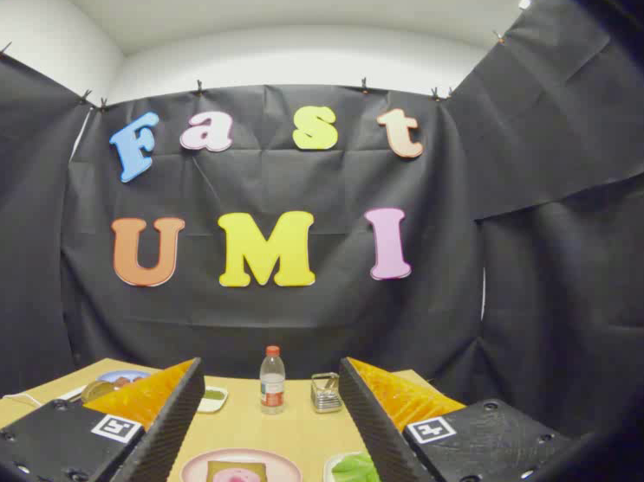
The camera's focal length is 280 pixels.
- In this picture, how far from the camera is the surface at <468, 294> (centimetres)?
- Roughly 101.6 cm
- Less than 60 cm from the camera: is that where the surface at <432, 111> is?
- No
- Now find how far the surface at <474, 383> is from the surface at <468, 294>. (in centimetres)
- Roughly 47.1 cm
